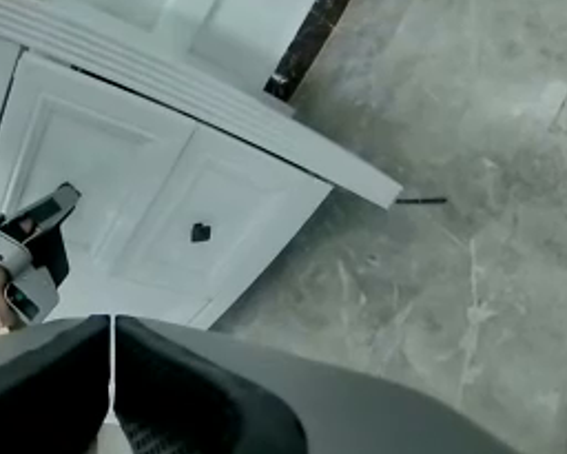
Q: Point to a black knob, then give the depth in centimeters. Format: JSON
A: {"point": [198, 233], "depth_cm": 48.9}
